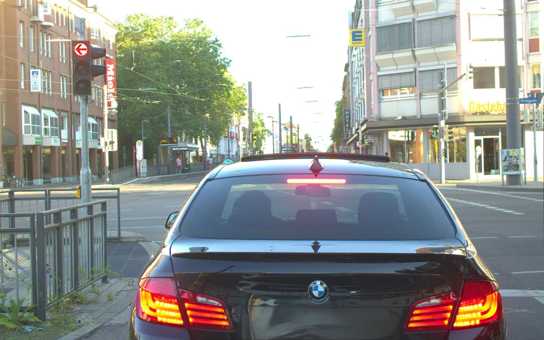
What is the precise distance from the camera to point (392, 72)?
61028 millimetres

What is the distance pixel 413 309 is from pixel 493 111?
54652 millimetres

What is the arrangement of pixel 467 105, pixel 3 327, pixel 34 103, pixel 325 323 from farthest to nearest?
pixel 34 103 > pixel 467 105 > pixel 3 327 > pixel 325 323

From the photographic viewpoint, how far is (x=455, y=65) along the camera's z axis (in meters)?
54.1

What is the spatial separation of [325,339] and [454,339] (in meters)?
0.53

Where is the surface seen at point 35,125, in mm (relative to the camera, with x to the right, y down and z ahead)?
(-18568, -3270, 76940)

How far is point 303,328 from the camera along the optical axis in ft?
12.9

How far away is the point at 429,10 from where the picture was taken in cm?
5879

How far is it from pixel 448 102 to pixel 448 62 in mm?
4421

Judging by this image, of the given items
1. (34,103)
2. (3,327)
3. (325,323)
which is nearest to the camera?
(325,323)

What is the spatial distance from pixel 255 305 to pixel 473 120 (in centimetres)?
5370

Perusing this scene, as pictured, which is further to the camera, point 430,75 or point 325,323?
point 430,75

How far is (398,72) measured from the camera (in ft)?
198

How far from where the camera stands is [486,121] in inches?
2240

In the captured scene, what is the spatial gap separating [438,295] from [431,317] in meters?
0.10

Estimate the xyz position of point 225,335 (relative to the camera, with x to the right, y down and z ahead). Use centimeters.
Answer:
(-18, 69, 398)

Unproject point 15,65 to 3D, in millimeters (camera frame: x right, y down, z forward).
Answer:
(-19913, -7875, 75975)

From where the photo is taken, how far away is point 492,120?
56616 mm

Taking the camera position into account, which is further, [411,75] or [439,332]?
[411,75]

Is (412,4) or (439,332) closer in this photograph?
(439,332)

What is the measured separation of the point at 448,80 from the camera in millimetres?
54269

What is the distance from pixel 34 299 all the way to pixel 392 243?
6.30m

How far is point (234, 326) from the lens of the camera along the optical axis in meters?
3.94
